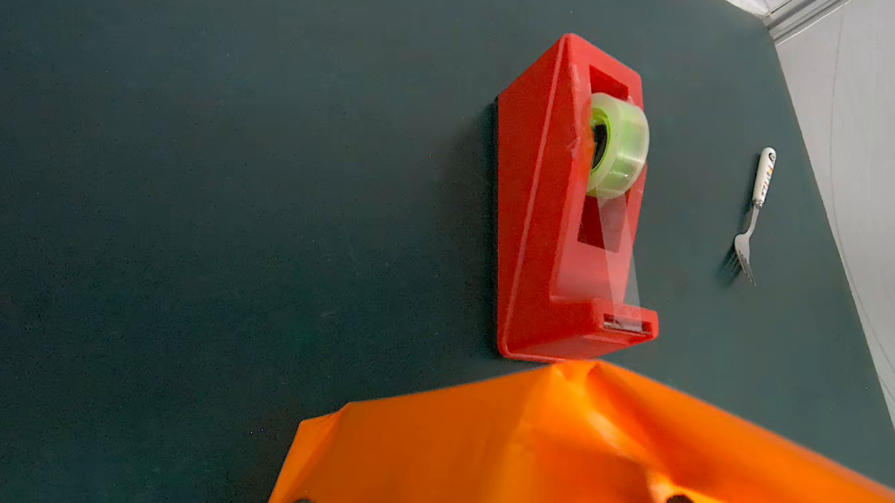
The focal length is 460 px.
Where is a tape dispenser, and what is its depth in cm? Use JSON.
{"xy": [541, 230], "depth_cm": 22.7}
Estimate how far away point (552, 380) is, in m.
0.098
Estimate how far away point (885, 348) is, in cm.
54.8
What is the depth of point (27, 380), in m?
0.142
